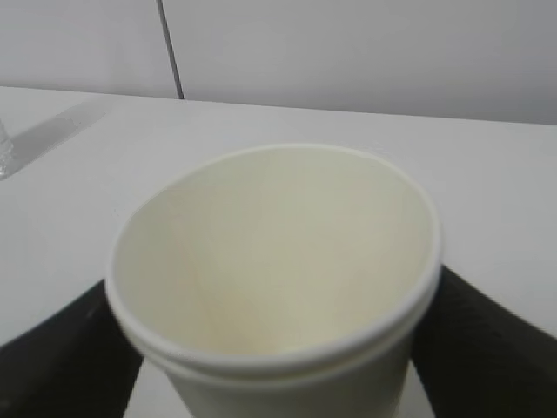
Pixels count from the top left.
Operator: how far is it the surface at [490, 117] to the surface at [432, 64]
Give it in cm.
Robot: 6.5 cm
Operator: What is the Euclidean distance between the surface at [197, 145] and the surface at [177, 400], in cm?
Robot: 22.5 cm
Operator: Give the depth of the surface at [203, 57] relative to the camera. Give it in cm.
Robot: 42.7 cm
Operator: If I'm looking through this camera, how far away is the surface at [432, 64], in cm?
Robot: 35.1 cm
Operator: Find the real distance, not the image one, between the surface at [203, 57] and the surface at [520, 231]. Give it in cm.
Robot: 32.8 cm
Operator: How do the surface at [490, 117] and the surface at [177, 400] compare, which is closer to the camera?
Robot: the surface at [177, 400]
